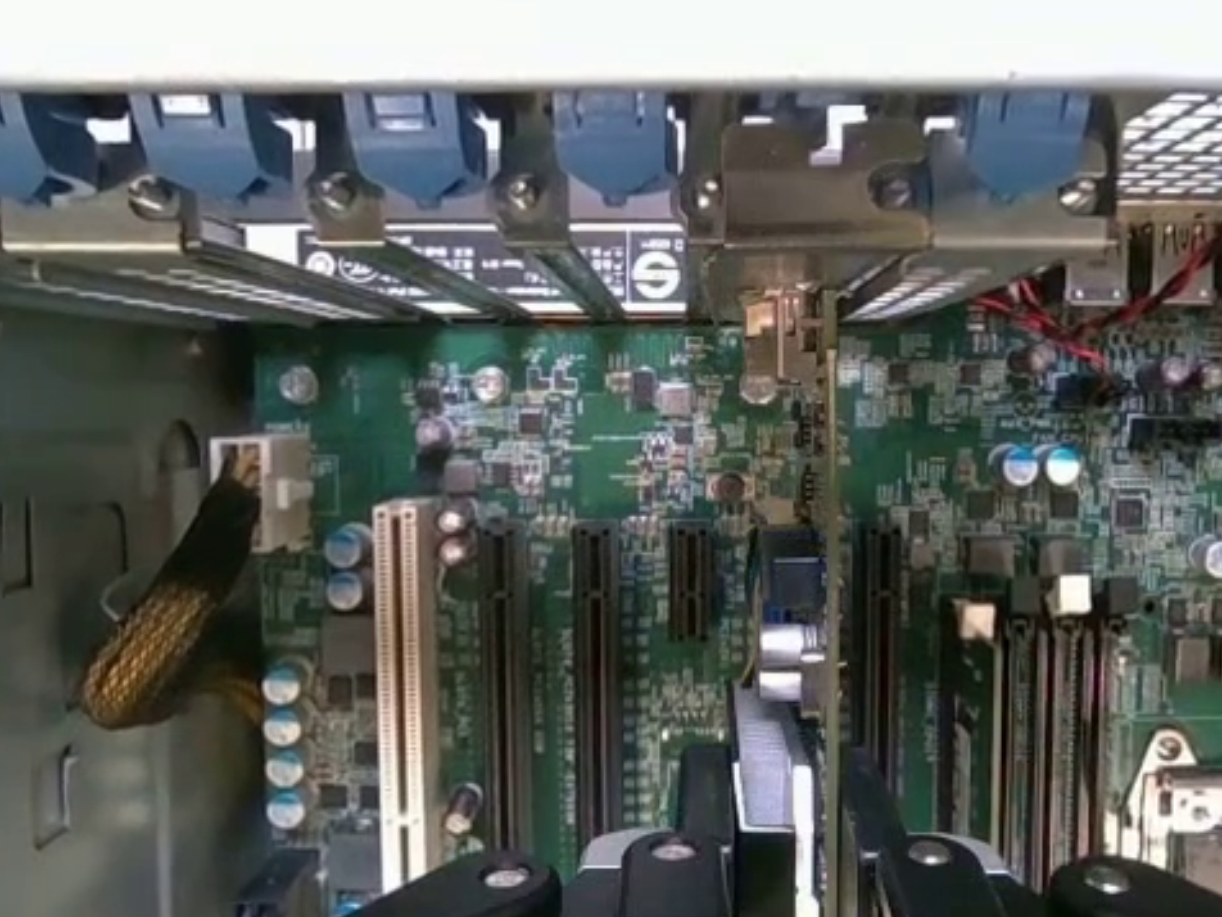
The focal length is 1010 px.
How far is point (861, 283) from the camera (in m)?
0.143
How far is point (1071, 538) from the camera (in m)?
0.223
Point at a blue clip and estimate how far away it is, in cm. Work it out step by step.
Position in the image: (614, 134)
Endpoints: (558, 148), (676, 148)
Apparent span = 676 - 558 = 118 px
Real span ≈ 1.2 cm
Distance = focal length × real span / apparent span = 1010 × 1.2 / 118 = 10.3 cm
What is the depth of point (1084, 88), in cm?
7.1
